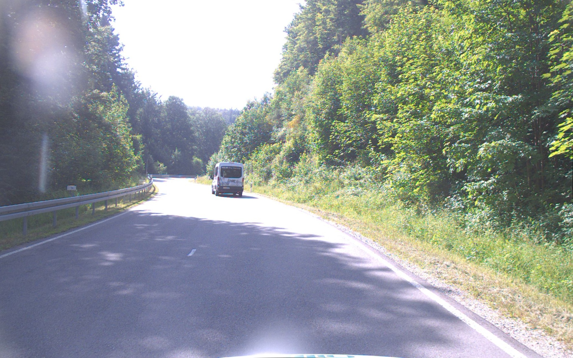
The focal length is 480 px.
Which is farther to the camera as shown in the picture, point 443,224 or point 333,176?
point 333,176

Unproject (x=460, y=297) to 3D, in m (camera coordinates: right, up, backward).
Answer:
(2.25, -1.54, -6.40)

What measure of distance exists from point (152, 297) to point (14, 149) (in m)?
15.7

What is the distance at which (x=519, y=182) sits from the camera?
1485 centimetres

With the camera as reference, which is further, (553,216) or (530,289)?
(553,216)

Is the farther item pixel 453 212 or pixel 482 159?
pixel 453 212

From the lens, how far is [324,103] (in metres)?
39.3

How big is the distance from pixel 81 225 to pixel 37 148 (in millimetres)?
7210

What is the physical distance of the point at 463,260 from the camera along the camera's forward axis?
30.8ft

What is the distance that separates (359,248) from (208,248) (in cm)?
327

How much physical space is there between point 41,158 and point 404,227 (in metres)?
15.9

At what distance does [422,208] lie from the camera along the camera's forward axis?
17106 mm

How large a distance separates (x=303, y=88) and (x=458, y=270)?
69.6m

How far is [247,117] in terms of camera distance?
78.1m

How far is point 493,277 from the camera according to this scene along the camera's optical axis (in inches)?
309

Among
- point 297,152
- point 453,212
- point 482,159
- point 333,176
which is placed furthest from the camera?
point 297,152

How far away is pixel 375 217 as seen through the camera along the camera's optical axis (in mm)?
19335

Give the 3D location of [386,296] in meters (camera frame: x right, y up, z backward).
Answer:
(1.25, -1.51, -6.35)

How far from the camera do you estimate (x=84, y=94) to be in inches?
1850

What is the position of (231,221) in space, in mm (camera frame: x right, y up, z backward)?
(-2028, -1474, -16286)

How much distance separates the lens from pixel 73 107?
43.7m

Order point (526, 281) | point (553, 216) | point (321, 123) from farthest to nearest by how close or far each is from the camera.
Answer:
point (321, 123)
point (553, 216)
point (526, 281)

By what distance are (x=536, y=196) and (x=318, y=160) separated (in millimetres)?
29692
